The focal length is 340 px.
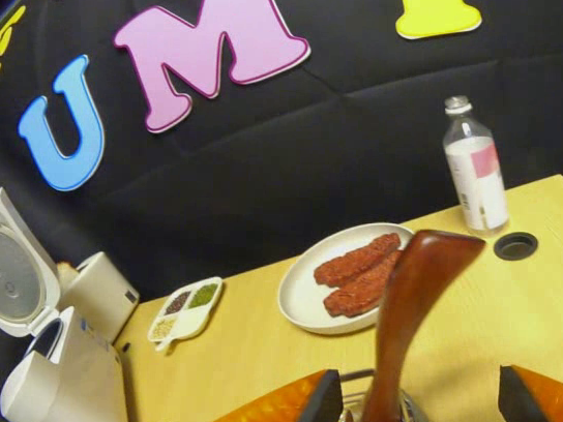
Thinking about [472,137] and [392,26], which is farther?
[392,26]

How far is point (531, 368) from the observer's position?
0.170 metres

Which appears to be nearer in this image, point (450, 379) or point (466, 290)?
point (450, 379)

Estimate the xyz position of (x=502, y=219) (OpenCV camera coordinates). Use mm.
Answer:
(258, 10, 327)

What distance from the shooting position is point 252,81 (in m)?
0.545

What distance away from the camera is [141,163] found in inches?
25.83

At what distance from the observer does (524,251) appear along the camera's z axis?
28.1 cm

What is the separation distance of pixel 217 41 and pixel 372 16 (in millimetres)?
272

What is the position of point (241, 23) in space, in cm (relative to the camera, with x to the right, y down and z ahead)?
(-11.1, -36.8, 50.0)

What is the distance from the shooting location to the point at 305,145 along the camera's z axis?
57.9 cm

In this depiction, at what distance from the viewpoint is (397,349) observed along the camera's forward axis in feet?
0.431

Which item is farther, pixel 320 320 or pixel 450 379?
pixel 320 320

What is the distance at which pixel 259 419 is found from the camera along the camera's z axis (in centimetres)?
9.9

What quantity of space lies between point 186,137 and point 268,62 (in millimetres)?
215

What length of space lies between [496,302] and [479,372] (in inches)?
3.45

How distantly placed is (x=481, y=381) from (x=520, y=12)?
0.657 metres

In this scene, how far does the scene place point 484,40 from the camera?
0.426 meters

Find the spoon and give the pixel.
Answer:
(402, 347)
